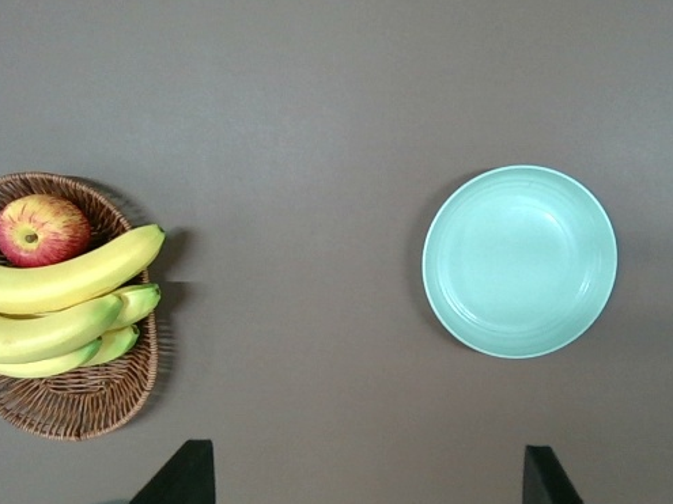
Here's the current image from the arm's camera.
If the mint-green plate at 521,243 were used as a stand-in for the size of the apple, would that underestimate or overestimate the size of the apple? Overestimate
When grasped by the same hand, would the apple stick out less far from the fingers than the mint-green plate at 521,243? Yes
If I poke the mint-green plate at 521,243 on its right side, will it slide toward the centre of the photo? Yes
